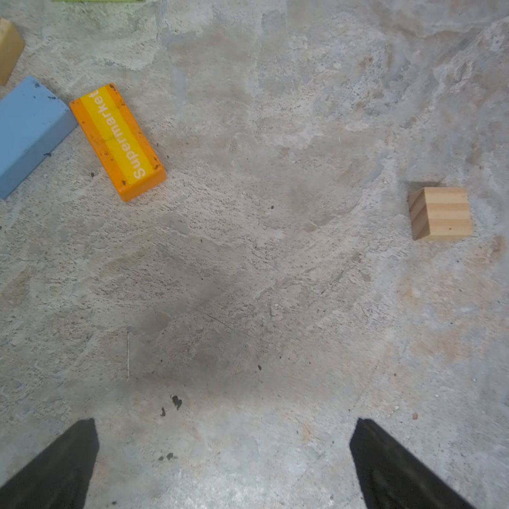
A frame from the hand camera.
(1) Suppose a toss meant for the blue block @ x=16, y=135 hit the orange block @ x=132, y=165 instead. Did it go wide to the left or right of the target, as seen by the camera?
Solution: Right
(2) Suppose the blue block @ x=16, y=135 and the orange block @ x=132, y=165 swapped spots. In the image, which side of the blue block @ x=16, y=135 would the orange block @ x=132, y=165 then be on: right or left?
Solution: Left
